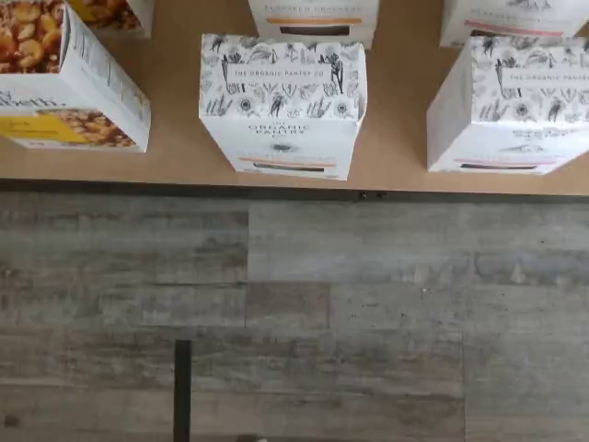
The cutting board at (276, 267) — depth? I don't see the cutting board anywhere in the frame.
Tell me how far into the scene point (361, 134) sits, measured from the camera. 59.3 centimeters.
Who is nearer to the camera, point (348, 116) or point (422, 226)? Point (348, 116).
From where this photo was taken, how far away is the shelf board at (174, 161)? 59.5 centimeters.
